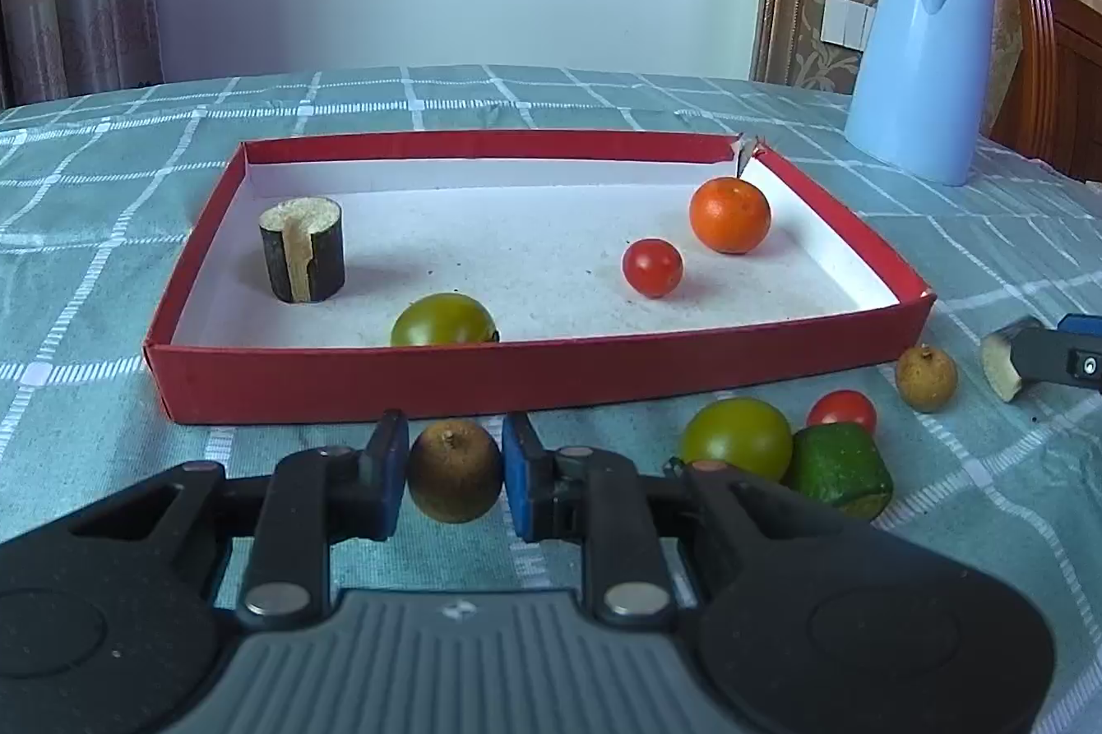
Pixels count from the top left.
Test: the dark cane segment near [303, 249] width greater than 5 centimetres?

no

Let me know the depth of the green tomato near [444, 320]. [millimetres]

194 millimetres

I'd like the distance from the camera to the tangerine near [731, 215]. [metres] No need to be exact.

0.28 metres

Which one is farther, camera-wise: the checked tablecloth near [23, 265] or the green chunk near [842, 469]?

the checked tablecloth

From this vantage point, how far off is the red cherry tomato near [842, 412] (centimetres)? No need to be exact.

17 centimetres

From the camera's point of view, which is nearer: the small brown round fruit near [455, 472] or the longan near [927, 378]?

the small brown round fruit

